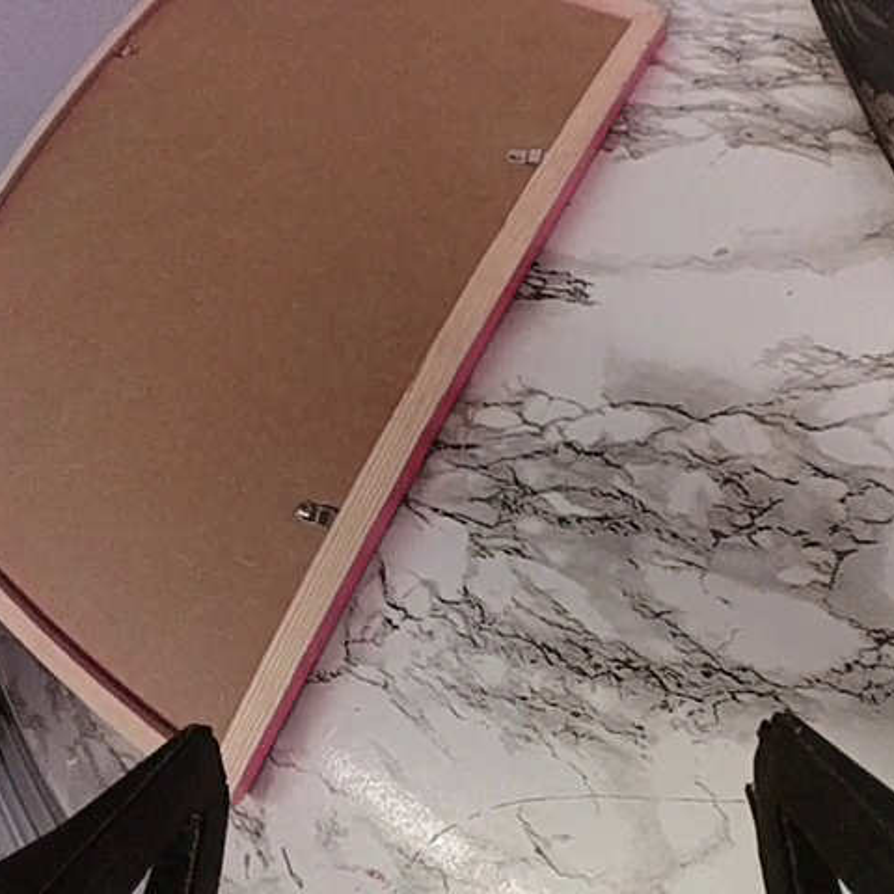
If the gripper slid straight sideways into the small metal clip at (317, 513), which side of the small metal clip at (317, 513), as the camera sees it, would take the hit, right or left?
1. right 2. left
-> 1
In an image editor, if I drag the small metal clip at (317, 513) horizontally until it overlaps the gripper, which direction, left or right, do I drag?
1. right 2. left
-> 1
